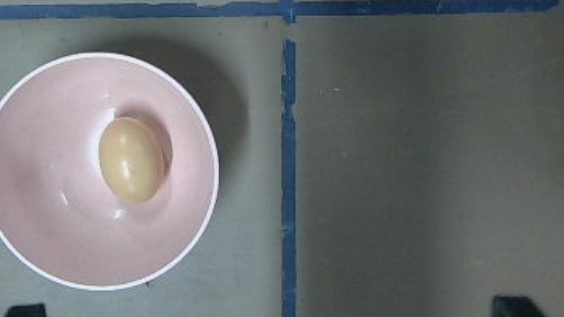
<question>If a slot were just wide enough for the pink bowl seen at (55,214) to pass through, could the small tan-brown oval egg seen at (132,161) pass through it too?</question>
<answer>yes</answer>
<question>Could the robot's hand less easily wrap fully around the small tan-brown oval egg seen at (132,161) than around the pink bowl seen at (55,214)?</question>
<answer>no</answer>
